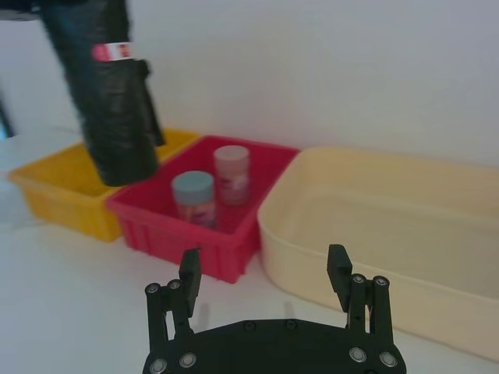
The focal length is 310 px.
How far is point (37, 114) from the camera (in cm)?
72.8
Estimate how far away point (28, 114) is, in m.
0.742
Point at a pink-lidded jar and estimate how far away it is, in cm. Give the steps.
Location: (231, 157)
Opposite edges: (231, 145), (231, 205)
Apparent span = 205 - 145 = 60 px
Actual span ≈ 9.1 cm
Depth = focal length × actual span / apparent span = 310 × 9.1 / 60 = 47.0 cm
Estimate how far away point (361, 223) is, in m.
0.433
